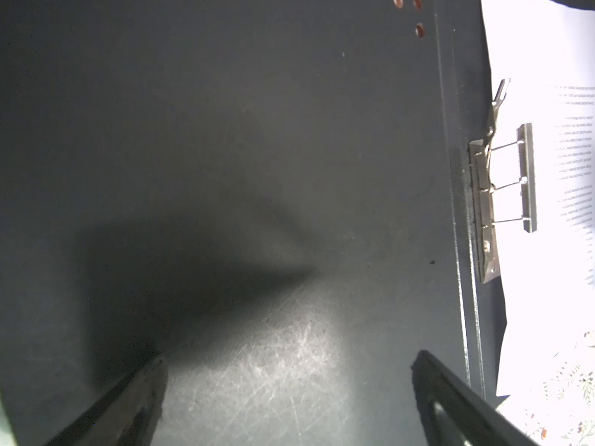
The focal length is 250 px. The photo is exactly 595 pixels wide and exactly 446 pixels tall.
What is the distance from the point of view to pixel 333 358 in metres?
0.15

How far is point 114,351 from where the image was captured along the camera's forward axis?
10.2 centimetres

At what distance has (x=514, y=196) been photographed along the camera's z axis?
215 millimetres

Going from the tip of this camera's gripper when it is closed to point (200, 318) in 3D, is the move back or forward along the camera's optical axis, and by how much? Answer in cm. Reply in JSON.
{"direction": "forward", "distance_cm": 2.1}

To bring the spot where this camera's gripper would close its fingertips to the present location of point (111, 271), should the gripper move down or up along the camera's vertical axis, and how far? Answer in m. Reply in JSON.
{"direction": "up", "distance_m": 0.032}

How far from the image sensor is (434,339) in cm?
18.1

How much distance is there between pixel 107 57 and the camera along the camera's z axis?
97 mm

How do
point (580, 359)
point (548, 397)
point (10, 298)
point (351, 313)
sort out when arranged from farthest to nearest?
1. point (580, 359)
2. point (548, 397)
3. point (351, 313)
4. point (10, 298)

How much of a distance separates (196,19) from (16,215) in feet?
0.33

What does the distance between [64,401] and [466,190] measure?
252mm

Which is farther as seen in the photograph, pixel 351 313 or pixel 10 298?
pixel 351 313

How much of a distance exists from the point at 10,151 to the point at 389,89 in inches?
7.09

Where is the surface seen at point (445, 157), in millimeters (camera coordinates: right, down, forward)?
(103, -43, 178)

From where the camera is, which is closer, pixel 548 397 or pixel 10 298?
pixel 10 298

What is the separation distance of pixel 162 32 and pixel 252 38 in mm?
39

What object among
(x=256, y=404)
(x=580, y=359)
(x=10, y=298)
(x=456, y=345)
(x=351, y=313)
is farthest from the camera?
(x=580, y=359)

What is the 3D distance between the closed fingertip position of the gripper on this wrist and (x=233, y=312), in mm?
41

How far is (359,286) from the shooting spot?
0.15m

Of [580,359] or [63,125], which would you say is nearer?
[63,125]

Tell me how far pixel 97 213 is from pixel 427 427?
14.2 cm

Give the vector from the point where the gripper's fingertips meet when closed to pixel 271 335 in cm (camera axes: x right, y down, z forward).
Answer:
(-1.0, 0.4, 3.6)

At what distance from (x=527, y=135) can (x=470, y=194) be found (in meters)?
0.05

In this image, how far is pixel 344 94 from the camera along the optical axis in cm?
14.1

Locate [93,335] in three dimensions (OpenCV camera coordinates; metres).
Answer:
(-0.083, 0.042, 0.099)

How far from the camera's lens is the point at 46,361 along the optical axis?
9.3 centimetres

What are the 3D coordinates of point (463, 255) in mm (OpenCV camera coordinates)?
(124, 23, 191)

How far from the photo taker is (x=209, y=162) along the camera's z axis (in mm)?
114
